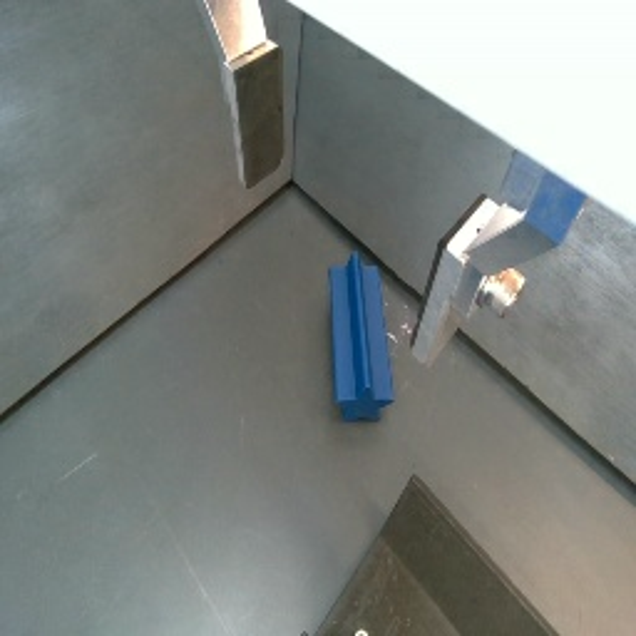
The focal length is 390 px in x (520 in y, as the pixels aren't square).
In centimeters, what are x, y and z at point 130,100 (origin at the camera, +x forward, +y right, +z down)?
(33.9, -15.8, -14.5)

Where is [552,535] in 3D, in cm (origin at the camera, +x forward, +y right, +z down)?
(26.8, 16.8, 11.2)

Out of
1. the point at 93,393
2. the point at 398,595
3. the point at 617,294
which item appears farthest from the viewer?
the point at 93,393

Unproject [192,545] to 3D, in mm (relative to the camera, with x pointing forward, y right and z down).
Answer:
(265, -81, 115)

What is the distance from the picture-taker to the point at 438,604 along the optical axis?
0.793 ft

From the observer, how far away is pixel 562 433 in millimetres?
302

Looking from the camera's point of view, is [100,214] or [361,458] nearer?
[361,458]

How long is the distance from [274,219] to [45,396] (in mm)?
239

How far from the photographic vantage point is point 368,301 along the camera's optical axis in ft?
1.073

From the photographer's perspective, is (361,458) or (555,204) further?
(361,458)

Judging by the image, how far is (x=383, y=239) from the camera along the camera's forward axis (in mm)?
373

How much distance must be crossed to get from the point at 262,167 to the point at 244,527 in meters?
0.188

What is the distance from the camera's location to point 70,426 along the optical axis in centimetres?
30.5

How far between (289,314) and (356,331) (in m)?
0.077

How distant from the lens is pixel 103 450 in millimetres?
295

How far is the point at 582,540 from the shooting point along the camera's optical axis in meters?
0.266

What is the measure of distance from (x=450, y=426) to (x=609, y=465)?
0.118 meters

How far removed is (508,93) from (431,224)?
0.960 feet

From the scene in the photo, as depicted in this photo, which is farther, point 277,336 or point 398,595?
point 277,336

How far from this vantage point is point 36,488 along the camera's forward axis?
28.2cm

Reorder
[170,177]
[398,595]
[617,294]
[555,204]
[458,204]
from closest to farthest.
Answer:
[555,204] < [398,595] < [617,294] < [458,204] < [170,177]

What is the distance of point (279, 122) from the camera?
169 mm

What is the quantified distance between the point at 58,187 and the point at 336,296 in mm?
238
